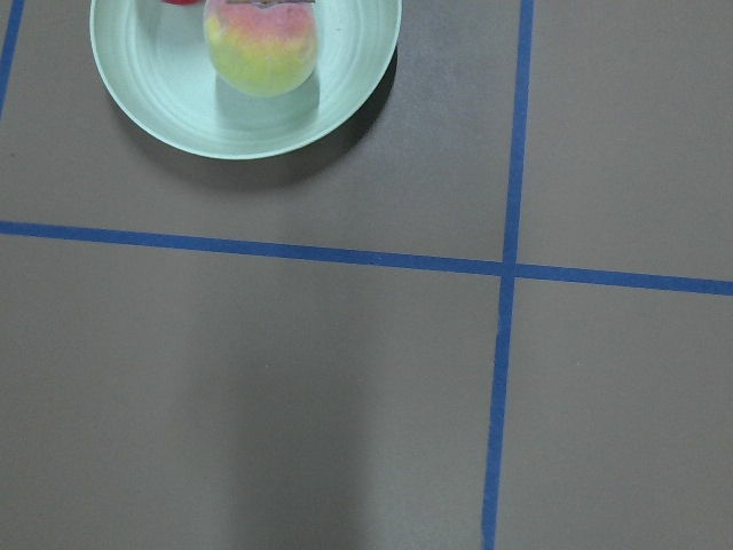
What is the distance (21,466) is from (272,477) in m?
0.184

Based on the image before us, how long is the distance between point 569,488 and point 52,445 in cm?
37.2

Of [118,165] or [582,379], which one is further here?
[118,165]

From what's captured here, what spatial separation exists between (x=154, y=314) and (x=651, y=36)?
429 mm

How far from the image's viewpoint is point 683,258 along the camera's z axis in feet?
1.251

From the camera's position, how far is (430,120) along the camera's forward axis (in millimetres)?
399

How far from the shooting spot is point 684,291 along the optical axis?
379 millimetres

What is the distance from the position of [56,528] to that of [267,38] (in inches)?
14.57

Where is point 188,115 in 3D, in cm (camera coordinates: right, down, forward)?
(-13.3, -11.8, 39.4)

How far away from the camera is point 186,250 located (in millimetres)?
395

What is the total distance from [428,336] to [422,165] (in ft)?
0.417

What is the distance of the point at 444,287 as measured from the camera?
0.385 metres

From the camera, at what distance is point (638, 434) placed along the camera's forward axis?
0.369 m

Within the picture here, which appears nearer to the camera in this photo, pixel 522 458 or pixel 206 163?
pixel 522 458

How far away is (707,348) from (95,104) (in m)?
0.490

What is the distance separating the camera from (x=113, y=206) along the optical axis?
401mm

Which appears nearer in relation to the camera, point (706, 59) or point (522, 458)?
point (522, 458)

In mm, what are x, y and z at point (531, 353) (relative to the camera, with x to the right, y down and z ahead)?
(118, 57, 378)

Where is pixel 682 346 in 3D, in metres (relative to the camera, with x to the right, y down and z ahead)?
(0.224, 0.052, 0.375)

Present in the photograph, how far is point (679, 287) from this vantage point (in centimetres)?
37.9

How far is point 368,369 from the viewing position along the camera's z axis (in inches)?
15.00
